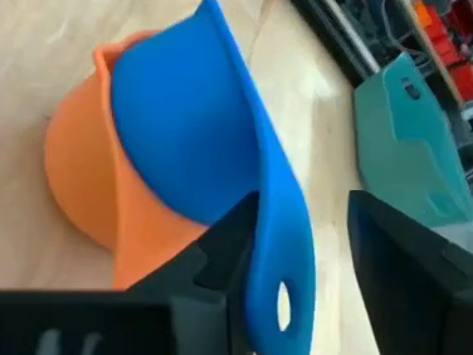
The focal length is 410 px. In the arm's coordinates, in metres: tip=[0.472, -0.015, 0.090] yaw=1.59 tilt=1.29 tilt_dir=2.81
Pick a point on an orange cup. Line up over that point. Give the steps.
Orange cup: at (159, 231)
Going straight down, the gripper lands at: (99, 296)
Error right in the image ≈ -0.016 m (as if seen from straight overhead; perspective puts the point's pixel right of the landing spot)
Error up in the image ≈ 0.000 m
Image right, in the arm's axes = (cos(yaw), sin(yaw)) = (cos(1.59), sin(1.59)) = (-0.019, 1.000)
Image up, in the arm's axes = (-sin(yaw), cos(yaw)) = (-1.000, -0.019)
Move = error right · image right + error up · image up = -0.016 · (-0.019, 1.000) + 0.000 · (-1.000, -0.019) = (0.000, -0.016) m
Goal = tip + move = (0.472, -0.015) + (0.000, -0.016) = (0.472, -0.031) m
Length of the move = √(0.000² + (-0.016)²) = 0.016 m
Lined up before moving (within 0.02 m)? 0.016 < 0.02, so yes
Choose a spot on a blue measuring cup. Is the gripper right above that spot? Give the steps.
Blue measuring cup: at (198, 140)
Going straight down, the gripper lands at: (99, 296)
Error right in the image ≈ -0.027 m (as if seen from straight overhead; perspective puts the point's pixel right of the landing spot)
Error up in the image ≈ 0.015 m
Image right, in the arm's axes = (cos(yaw), sin(yaw)) = (cos(1.59), sin(1.59)) = (-0.019, 1.000)
Image up, in the arm's axes = (-sin(yaw), cos(yaw)) = (-1.000, -0.019)
Move = error right · image right + error up · image up = -0.027 · (-0.019, 1.000) + 0.015 · (-1.000, -0.019) = (-0.014, -0.027) m
Goal = tip + move = (0.472, -0.015) + (-0.014, -0.027) = (0.458, -0.042) m
Length of the move = √((-0.014)² + (-0.027)²) = 0.030 m
Lined up (within 0.02 m)? 0.030 ≥ 0.02, so no
